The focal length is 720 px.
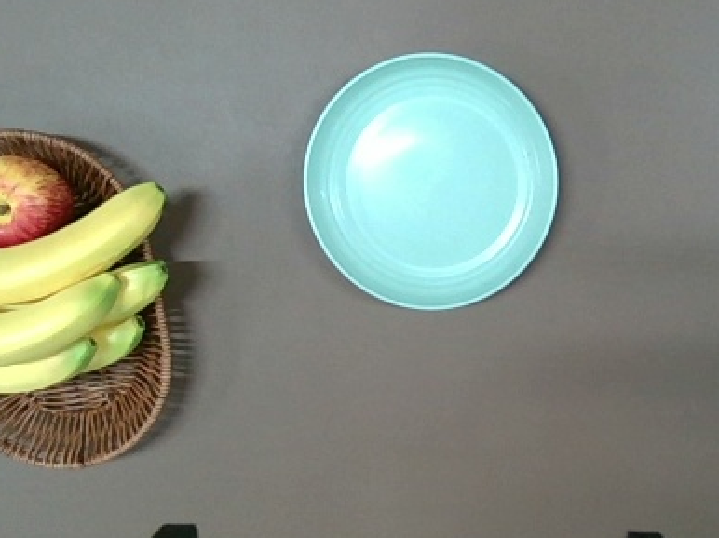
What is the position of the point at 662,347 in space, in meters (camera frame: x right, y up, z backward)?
(0.253, -0.065, -0.575)

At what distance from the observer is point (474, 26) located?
56.6cm

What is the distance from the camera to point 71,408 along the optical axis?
658 millimetres

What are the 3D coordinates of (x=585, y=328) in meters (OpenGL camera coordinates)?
(0.189, -0.050, -0.584)

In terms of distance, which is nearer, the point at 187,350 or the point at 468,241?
the point at 468,241

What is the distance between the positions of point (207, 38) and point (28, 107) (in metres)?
0.160

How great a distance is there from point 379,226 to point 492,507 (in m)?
0.266

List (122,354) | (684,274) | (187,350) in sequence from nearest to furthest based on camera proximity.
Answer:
(684,274) < (122,354) < (187,350)

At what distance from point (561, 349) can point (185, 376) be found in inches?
12.79

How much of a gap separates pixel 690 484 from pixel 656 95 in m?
0.332

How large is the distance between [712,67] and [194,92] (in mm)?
413

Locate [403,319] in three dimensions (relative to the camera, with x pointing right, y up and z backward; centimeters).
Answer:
(3.8, -4.3, -60.8)

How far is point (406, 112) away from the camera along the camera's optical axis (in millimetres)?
577

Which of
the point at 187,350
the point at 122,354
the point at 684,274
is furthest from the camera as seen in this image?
the point at 187,350

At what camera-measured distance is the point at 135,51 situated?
0.613m

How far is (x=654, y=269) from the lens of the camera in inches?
22.35

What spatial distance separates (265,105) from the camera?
60.2 cm

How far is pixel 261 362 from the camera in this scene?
0.634 metres

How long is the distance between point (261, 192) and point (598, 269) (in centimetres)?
28.4

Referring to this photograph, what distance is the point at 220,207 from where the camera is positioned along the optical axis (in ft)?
2.036

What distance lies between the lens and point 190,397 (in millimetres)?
649

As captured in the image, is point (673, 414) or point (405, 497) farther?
point (405, 497)
